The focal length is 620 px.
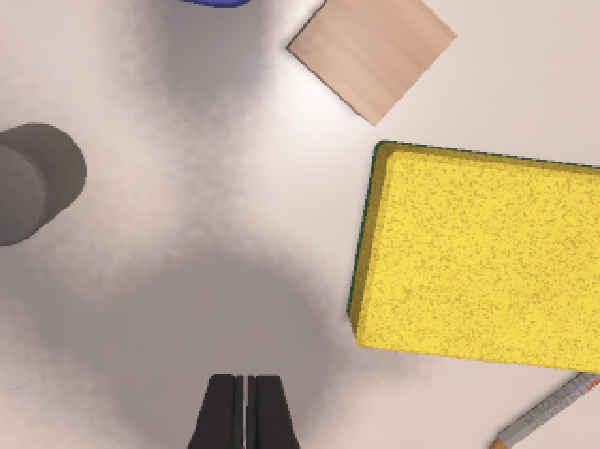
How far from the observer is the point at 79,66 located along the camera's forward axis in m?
0.210

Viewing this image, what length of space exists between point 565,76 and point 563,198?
4.7 cm

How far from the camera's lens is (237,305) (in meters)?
0.238

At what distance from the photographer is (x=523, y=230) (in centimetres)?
20.5

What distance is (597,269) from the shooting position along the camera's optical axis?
21.1 centimetres

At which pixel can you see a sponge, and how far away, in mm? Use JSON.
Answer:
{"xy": [520, 260], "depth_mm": 208}

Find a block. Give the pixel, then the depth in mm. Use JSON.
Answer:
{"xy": [371, 40], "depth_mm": 180}

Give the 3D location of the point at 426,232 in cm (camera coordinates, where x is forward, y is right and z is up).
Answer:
(20.4, 4.1, -0.2)

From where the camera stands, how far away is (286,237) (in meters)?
0.231

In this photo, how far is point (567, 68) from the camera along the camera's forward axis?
220 millimetres

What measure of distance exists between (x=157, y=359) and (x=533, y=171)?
0.505 ft

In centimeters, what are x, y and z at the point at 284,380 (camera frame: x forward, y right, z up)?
(24.8, -0.6, -6.3)

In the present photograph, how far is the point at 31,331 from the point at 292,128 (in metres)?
0.128

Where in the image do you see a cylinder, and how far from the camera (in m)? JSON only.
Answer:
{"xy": [10, 183], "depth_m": 0.178}

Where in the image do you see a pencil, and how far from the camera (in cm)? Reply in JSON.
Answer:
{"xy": [580, 386], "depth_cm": 24.7}

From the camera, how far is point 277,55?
0.213 meters

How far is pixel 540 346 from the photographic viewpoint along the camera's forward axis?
0.714 ft
